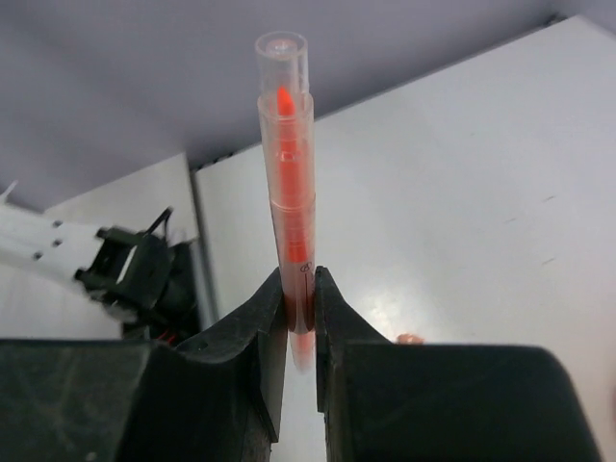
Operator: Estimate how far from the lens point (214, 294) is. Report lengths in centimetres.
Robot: About 49.9 cm.
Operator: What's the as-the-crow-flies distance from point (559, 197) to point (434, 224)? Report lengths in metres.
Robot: About 0.153 m.
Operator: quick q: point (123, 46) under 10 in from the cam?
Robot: No.
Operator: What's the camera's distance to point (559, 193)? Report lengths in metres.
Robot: About 0.461 m.
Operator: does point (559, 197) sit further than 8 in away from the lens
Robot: Yes.
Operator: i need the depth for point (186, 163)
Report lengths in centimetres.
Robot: About 64.7 cm.
